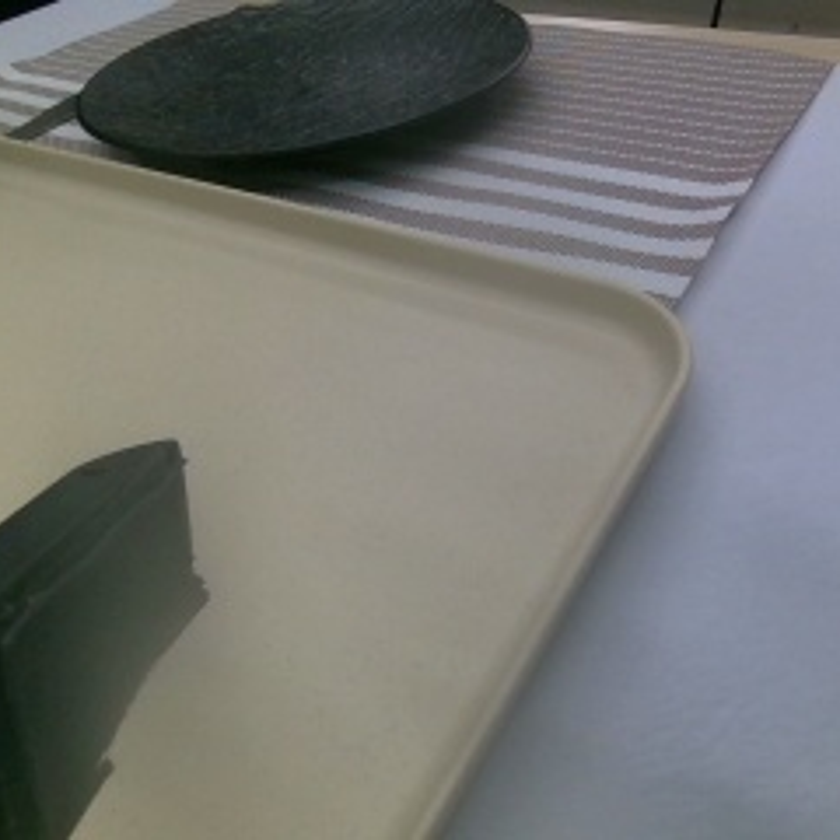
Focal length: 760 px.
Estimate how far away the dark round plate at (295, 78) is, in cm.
33.4
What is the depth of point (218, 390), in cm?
21.3
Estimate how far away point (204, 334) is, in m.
0.231
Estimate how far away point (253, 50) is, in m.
0.392
